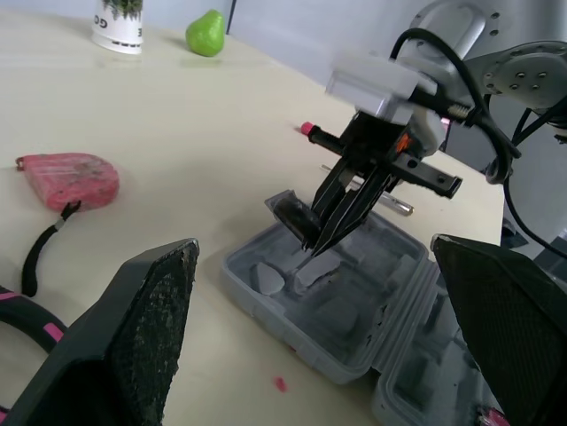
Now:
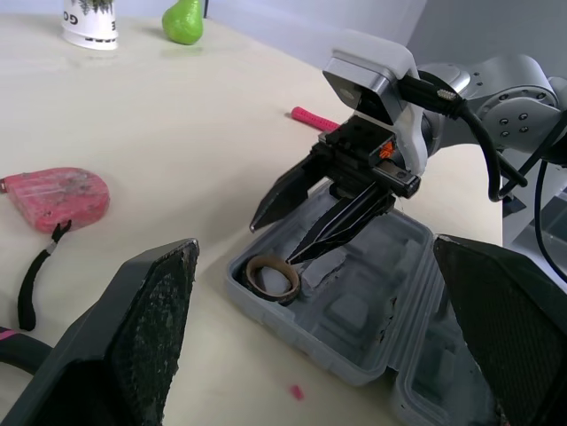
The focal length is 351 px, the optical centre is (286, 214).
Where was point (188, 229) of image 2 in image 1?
[190, 222]
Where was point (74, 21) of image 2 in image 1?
[104, 25]
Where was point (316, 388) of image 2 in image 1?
[300, 382]
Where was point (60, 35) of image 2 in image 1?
[89, 36]
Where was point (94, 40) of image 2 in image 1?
[120, 44]
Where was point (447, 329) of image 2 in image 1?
[434, 341]
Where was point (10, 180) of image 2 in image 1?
[28, 159]
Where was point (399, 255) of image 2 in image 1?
[393, 267]
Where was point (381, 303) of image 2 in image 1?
[371, 310]
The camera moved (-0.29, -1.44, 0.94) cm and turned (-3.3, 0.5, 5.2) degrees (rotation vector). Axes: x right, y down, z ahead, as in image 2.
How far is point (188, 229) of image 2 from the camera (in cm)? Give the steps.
In image 1: (190, 222)
Lens distortion: small
Without the rotation = (190, 222) rotated by (3.3, -0.5, -5.2) degrees = (187, 211)
Disparity in y = 211 − 229 = -18 px
Pixels from centre = 211 − 214 = -3 px
Depth = (focal length × move down − pixels from centre × move ahead) / disparity = (351 × (-1.44) − (-3) × 0.94) / (-18) = (-505.44 − (-2.82)) / (-18) = -502.62 / (-18) = 27.9 cm
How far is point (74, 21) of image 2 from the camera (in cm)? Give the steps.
In image 1: (104, 25)
Lens distortion: small
Without the rotation = (104, 25) rotated by (3.3, -0.5, -5.2) degrees = (76, 15)
Disparity in y = 15 − 21 = -6 px, too small to triangulate
Estimated depth ≈ 50.6 cm
